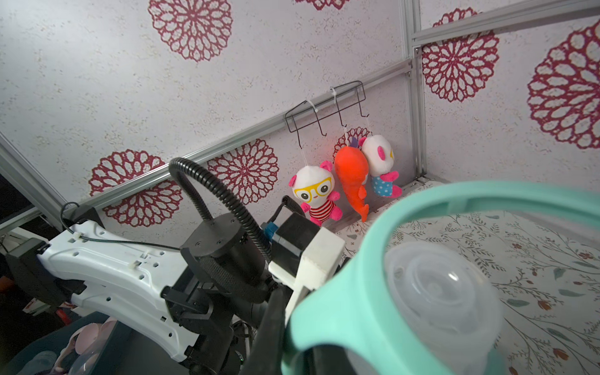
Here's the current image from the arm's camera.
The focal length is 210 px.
the spot at x=236, y=314 compared to the spot at x=282, y=154, nearer: The spot at x=236, y=314
estimated depth of the spot at x=212, y=124: 0.546 m
measured depth of the spot at x=225, y=76: 0.515 m
camera depth of the spot at x=315, y=281: 0.135 m
